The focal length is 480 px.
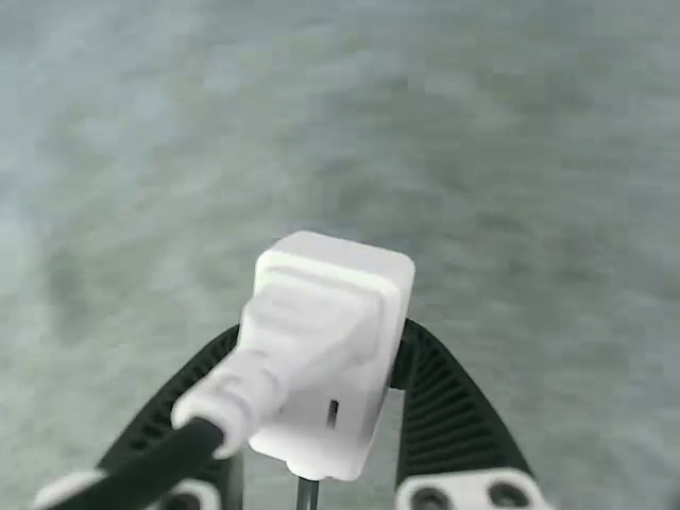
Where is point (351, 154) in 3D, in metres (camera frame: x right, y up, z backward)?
(0.000, 0.032, -0.151)

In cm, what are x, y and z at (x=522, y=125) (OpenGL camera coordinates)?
(5.2, 4.0, -14.6)

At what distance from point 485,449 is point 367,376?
3.1 cm

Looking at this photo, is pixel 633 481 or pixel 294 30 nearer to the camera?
pixel 294 30

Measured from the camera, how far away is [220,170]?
154 mm

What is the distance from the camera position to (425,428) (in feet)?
0.294

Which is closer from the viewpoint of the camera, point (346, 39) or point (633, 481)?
point (346, 39)

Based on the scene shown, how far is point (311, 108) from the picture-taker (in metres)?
0.148

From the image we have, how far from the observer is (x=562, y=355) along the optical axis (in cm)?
16.2

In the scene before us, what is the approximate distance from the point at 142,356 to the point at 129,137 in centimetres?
7.5

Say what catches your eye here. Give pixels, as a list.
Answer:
- white outlet socket (340, 287)

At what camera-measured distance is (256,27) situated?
144mm

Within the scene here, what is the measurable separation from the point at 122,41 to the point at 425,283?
0.398 feet

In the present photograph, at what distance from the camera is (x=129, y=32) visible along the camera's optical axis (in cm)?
14.7

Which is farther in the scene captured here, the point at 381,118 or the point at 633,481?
the point at 633,481

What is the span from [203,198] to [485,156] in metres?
0.091

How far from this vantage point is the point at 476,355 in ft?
0.534

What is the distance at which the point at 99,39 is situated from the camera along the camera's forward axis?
0.148 meters
